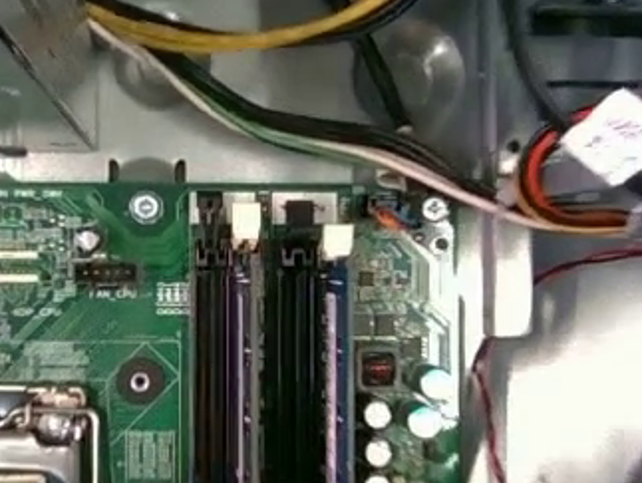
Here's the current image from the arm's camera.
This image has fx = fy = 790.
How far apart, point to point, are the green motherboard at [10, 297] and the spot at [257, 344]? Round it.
It's about 0.06 meters.
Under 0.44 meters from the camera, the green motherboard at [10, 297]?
yes
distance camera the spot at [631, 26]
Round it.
I'd estimate 0.22 meters.
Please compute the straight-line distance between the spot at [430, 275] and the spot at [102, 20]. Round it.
About 0.10 meters, straight-line.
